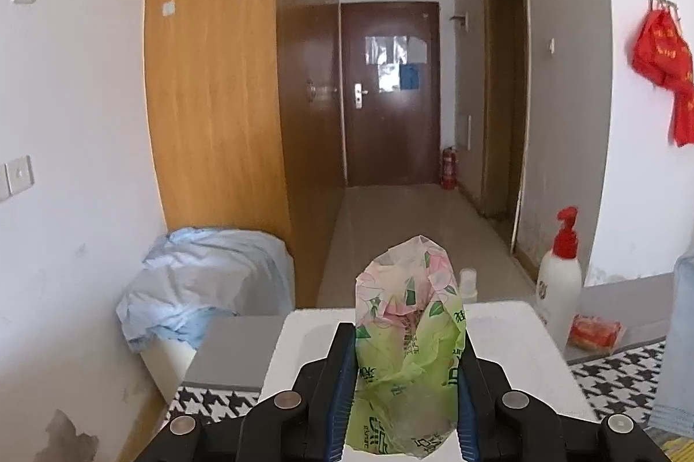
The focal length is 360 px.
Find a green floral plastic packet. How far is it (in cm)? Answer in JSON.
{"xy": [411, 322], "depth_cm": 11.3}
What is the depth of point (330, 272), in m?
2.154
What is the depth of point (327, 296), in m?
1.900
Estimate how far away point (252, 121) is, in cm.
118.0
